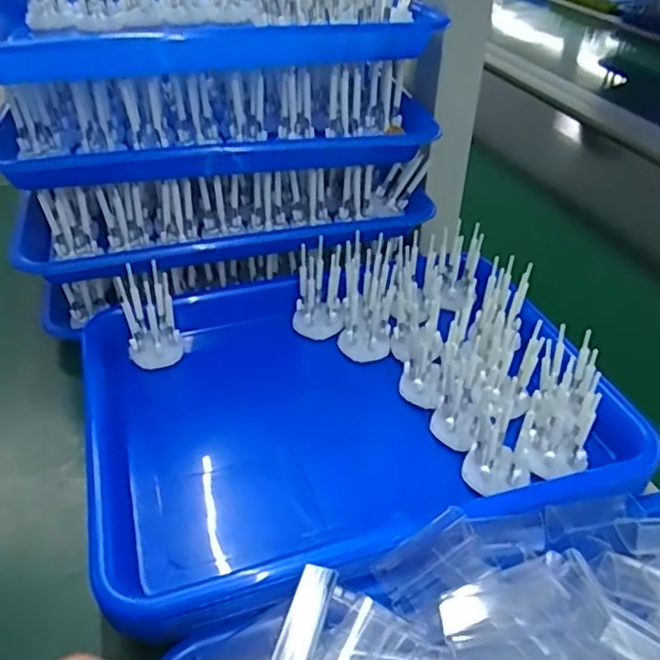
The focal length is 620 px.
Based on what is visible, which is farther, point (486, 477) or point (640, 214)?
point (640, 214)

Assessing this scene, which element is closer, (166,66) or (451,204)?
(166,66)

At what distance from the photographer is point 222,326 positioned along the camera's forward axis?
0.492m

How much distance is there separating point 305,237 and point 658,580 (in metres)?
0.318

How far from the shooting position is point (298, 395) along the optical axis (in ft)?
1.634

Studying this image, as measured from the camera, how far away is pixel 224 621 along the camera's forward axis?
307mm

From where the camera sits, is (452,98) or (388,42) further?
(452,98)

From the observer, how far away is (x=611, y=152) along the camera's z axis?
1.950m

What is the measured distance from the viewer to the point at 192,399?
19.55 inches

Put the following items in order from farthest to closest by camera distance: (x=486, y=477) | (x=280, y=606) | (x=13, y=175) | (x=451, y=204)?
(x=451, y=204), (x=13, y=175), (x=486, y=477), (x=280, y=606)

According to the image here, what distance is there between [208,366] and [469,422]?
21.0cm

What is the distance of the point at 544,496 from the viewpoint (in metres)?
0.350

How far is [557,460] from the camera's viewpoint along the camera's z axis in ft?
1.245

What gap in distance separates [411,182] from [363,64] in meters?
0.108

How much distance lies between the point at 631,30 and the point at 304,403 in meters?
1.278

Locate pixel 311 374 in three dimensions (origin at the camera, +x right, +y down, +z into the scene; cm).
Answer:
(-1.5, 3.5, 49.3)

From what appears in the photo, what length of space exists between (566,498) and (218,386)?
27.2cm

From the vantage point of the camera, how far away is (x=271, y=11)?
0.479 metres

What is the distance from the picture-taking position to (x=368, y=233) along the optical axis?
48.0 cm

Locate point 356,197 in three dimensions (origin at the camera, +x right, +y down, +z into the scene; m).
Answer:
(0.022, -0.110, 0.517)

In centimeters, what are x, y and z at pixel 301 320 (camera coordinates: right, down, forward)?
(-2.2, -0.8, 48.1)

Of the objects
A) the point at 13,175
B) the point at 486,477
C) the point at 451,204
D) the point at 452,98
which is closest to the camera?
the point at 486,477

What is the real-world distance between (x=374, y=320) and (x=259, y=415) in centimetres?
12.4
